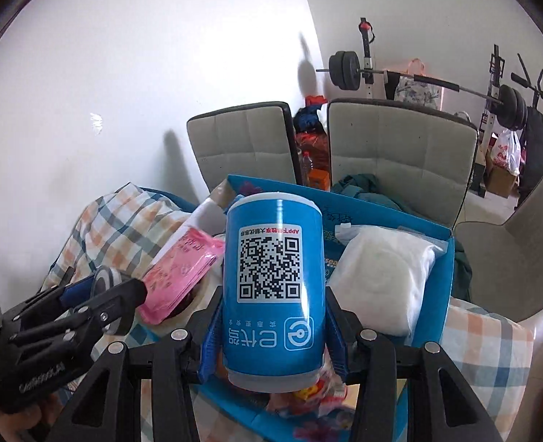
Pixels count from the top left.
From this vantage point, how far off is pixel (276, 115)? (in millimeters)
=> 566 mm
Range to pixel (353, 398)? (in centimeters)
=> 11.3 cm
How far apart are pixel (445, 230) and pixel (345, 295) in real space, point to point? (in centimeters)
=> 13.3 cm
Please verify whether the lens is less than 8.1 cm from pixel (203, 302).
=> nope
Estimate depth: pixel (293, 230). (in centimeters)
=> 9.4 cm
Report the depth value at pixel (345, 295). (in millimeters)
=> 182 mm
